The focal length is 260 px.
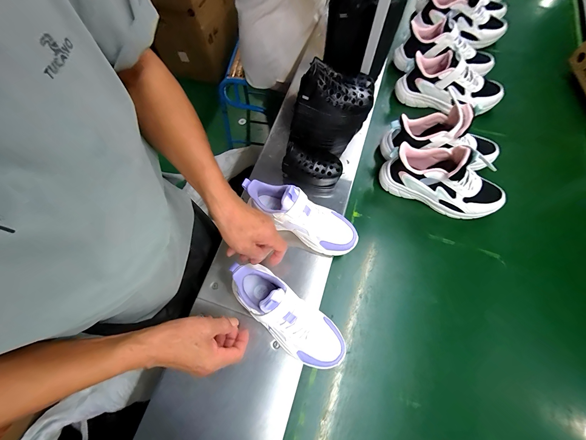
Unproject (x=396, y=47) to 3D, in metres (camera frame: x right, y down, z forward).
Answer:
(0.300, -0.497, 0.737)

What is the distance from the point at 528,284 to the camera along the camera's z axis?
556 mm

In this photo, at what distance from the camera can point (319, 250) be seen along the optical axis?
0.52 meters

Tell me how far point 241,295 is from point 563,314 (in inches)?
25.84

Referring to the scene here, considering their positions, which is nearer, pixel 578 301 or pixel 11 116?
pixel 11 116

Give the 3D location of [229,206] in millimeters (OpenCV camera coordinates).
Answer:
(-91, -19, 365)

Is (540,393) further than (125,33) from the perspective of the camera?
Yes

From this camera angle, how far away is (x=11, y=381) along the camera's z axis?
25.8cm

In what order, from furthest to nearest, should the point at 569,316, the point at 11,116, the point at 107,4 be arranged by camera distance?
the point at 569,316, the point at 107,4, the point at 11,116

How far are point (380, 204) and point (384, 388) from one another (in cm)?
36.9

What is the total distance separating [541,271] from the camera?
0.57 meters

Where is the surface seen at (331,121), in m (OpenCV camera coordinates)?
(0.075, -0.192, 0.500)

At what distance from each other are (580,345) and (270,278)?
0.62 metres

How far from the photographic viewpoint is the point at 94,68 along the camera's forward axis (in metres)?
0.21

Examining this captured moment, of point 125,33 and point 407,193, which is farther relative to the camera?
point 407,193

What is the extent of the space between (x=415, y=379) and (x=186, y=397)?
0.42 metres

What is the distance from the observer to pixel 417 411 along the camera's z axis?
0.45 meters

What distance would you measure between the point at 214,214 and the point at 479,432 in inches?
23.19

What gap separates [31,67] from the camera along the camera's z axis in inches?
6.51

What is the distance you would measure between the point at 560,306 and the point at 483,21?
79.9 centimetres

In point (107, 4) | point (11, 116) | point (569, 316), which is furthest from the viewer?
point (569, 316)

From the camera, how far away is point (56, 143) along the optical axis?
194 mm

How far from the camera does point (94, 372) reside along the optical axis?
0.28 meters
